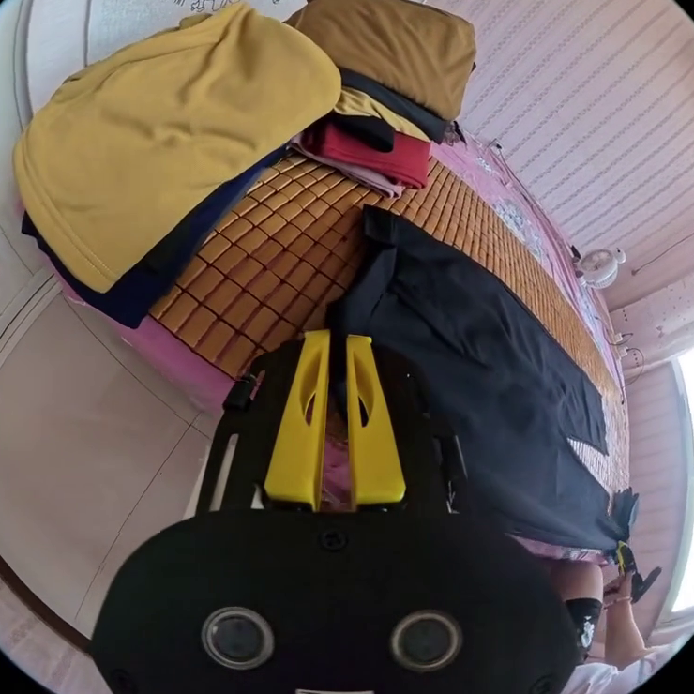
What's the camera depth reading for the point at (x=361, y=165) in cm? Tell me briefly.
Answer: Maybe 41.2 centimeters.
Tell me the distance from the viewpoint to the point at (x=364, y=203). [cm] Tell me briefly.
Answer: It's 47.1 centimeters away.
Can you see whether the point at (x=191, y=119) or the point at (x=535, y=302) is farther from the camera? Tell me briefly.
Answer: The point at (x=535, y=302), by depth.
